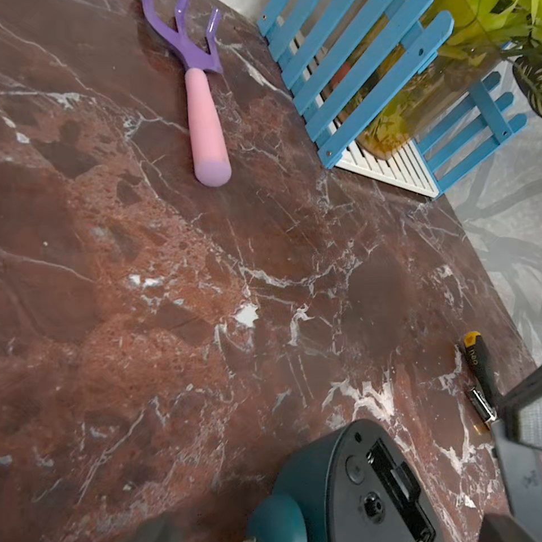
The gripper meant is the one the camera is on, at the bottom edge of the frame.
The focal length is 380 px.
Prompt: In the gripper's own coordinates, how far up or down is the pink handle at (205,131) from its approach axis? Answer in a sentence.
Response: The up/down offset of the pink handle at (205,131) from the tool axis, in the tool frame, is 7.8 centimetres up.

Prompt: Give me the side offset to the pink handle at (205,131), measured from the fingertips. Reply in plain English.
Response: 8.7 centimetres left to line up with the pink handle at (205,131).

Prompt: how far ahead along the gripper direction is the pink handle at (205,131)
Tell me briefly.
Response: Approximately 24.2 centimetres.

